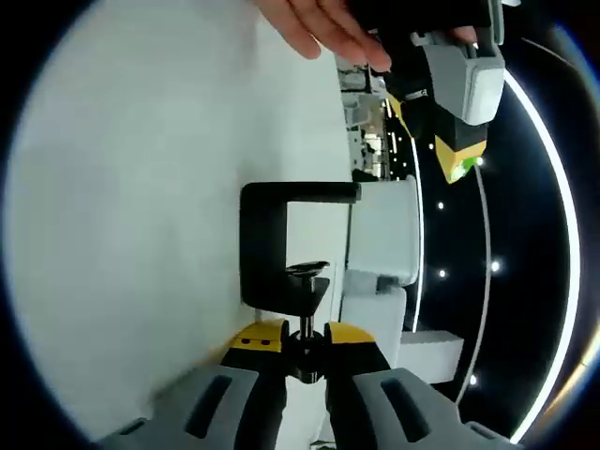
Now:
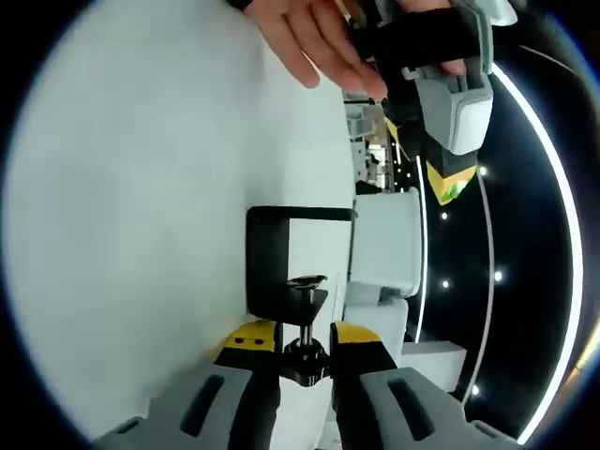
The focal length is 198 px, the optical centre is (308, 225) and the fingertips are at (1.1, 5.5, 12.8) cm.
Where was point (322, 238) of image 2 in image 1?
[321, 224]
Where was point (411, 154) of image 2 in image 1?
[414, 132]
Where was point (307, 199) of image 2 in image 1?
[306, 178]
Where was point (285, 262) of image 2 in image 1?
[283, 250]
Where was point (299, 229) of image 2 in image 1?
[297, 215]
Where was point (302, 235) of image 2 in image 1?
[300, 222]
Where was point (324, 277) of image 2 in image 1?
[327, 263]
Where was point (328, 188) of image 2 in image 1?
[326, 170]
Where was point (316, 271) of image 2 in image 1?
[316, 257]
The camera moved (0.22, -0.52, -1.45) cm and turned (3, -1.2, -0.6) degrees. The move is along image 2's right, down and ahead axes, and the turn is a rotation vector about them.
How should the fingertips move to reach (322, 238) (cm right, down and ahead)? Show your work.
In image 1: (321, 224)
Lens distortion: small
Corrected for the turn = (321, 224) rotated by (-3, 1.2, 0.6) degrees = (325, 235)
Disparity in x = 325 − 322 = 3 px, too small to triangulate
Estimated depth ≈ 27.8 cm
Right of the camera = (x − centre x) × depth ÷ focal length = (322 − 308) × 27.8 ÷ 198 = 2.0 cm
Down from the camera = (y − centre y) × depth ÷ focal length = (238 − 225) × 27.8 ÷ 198 = 1.8 cm
From the fingertips = (right, down, depth) − fingertips = (2.0, 1.8, 27.8) − (1.1, 5.5, 12.8) = (0.9, -3.7, 15.0) cm
Is that point where the fingertips would close? no
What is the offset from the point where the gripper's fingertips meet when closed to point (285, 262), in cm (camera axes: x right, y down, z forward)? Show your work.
In image 1: (283, 250)
Lens distortion: small
Corrected for the turn = (283, 250) rotated by (-3, 1.2, 0.6) degrees = (287, 260)
Disparity in x = 287 − 285 = 2 px, too small to triangulate
Estimated depth ≈ 13.6 cm
Right of the camera = (x − centre x) × depth ÷ focal length = (285 − 308) × 13.6 ÷ 198 = -1.6 cm
Down from the camera = (y − centre y) × depth ÷ focal length = (262 − 225) × 13.6 ÷ 198 = 2.5 cm
From the fingertips = (right, down, depth) − fingertips = (-1.6, 2.5, 13.6) − (1.1, 5.5, 12.8) = (-2.7, -3.0, 0.8) cm
Is that point where the fingertips would close? no
